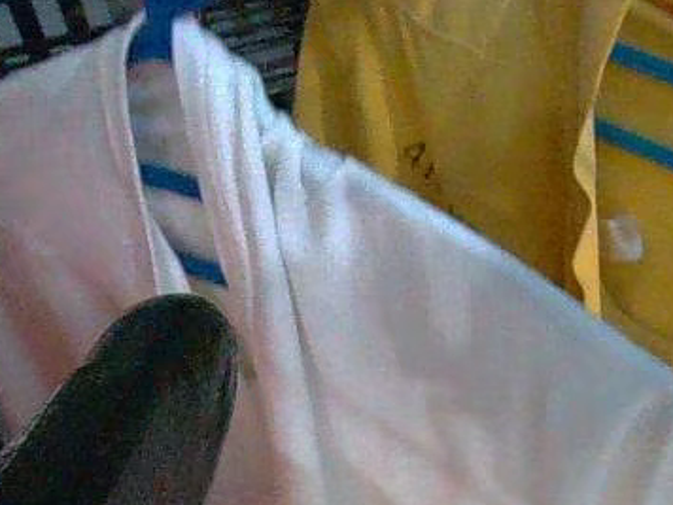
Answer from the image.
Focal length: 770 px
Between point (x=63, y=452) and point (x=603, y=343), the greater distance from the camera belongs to point (x=603, y=343).
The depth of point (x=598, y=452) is 24.6 centimeters.
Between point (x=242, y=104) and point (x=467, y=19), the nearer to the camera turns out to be point (x=242, y=104).
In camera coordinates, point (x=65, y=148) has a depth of 30.9 centimeters.
